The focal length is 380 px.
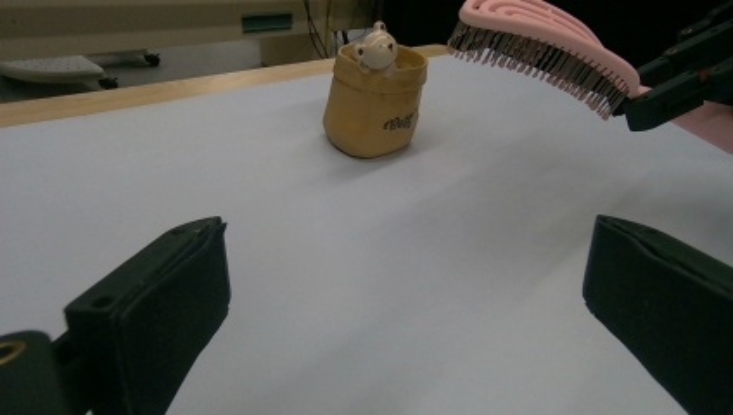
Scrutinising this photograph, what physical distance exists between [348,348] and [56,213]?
203mm

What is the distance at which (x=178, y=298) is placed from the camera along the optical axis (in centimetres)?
7.0

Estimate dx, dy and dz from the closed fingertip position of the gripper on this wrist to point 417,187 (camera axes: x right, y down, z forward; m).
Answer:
(0.031, -0.024, 0.192)

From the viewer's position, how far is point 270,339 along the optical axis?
0.614 ft

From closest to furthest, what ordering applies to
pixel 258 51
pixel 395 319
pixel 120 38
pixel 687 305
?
pixel 687 305
pixel 395 319
pixel 120 38
pixel 258 51

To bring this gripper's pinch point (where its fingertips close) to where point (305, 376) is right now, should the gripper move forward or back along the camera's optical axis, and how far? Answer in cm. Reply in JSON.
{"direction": "forward", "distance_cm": 6.2}

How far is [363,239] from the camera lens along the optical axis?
0.822ft

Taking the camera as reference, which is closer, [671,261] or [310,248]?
[671,261]

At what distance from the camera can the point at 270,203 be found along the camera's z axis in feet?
0.877

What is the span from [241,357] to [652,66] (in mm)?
311

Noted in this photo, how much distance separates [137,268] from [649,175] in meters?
0.443

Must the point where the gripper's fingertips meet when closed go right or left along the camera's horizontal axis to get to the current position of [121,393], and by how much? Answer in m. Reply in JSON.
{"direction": "left", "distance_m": 0.048}

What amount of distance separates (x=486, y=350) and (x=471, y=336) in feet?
0.034

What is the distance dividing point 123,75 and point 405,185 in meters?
1.971

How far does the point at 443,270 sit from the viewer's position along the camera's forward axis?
239mm

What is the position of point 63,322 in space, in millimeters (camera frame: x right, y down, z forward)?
(-147, 55, 179)

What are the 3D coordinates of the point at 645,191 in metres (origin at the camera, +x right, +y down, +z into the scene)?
(0.259, -0.015, 0.345)

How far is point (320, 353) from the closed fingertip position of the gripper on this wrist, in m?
0.101

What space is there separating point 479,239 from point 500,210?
0.045 meters

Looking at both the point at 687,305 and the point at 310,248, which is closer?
the point at 687,305

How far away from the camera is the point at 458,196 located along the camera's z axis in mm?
302

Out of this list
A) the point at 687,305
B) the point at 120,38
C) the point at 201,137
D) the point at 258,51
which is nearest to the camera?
the point at 687,305

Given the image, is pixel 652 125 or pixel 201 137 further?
pixel 201 137

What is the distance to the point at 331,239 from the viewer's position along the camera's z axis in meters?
0.247

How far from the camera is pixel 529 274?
0.805 ft

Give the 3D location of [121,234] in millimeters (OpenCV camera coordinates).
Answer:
(-150, 16, 227)

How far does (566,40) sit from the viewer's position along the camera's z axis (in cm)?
19.9
